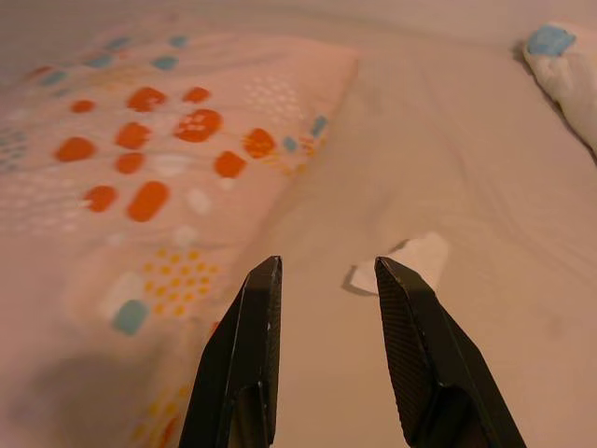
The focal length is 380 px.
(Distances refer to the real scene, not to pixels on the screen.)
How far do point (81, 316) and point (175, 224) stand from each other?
9.2cm

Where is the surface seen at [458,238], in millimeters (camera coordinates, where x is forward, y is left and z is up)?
(465, -198, -20)

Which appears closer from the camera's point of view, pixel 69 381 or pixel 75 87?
pixel 69 381

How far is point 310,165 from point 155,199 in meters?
0.239

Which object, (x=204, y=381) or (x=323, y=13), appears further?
(x=323, y=13)

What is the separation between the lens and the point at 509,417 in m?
0.065

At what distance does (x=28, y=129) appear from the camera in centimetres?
32.4

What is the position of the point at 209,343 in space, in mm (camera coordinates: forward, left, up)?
(78, 18, -25)

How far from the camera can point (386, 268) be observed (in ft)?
0.349

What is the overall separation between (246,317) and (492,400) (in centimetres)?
5.0

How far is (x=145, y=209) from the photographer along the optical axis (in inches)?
11.64

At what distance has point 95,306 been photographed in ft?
0.849

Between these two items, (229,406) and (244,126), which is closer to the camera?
(229,406)

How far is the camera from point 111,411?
248mm

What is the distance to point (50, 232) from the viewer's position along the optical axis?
0.271 metres

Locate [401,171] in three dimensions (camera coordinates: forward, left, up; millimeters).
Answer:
(516, -141, 69)

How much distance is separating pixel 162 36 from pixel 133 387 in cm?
37.8

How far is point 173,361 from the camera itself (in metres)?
0.283

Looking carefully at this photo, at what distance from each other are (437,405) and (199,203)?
0.274 metres

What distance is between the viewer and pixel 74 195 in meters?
0.287

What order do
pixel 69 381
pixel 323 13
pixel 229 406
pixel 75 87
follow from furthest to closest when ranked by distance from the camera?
pixel 323 13, pixel 75 87, pixel 69 381, pixel 229 406

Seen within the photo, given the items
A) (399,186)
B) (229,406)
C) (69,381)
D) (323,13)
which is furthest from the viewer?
(323,13)

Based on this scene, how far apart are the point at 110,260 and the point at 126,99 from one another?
0.541 ft
